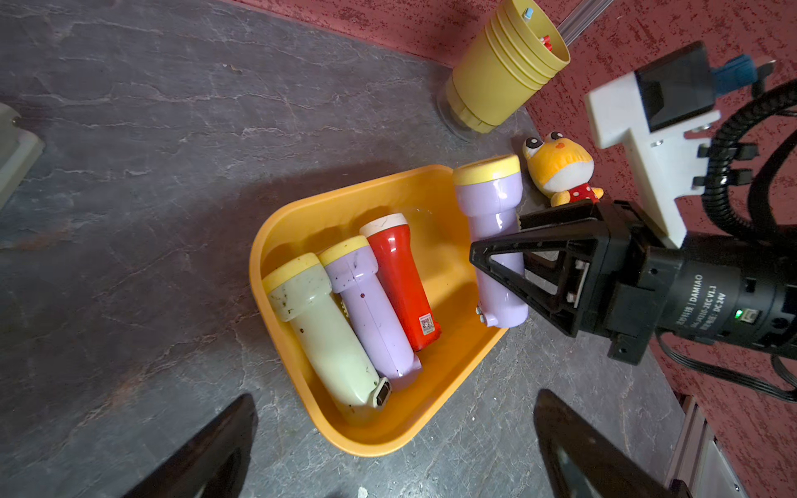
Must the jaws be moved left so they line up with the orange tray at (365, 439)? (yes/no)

yes

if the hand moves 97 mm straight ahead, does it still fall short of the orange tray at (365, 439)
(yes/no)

no

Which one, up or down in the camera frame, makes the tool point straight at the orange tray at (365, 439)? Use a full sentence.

Going by the hand-eye camera, the hand must shift toward the orange tray at (365, 439) down.

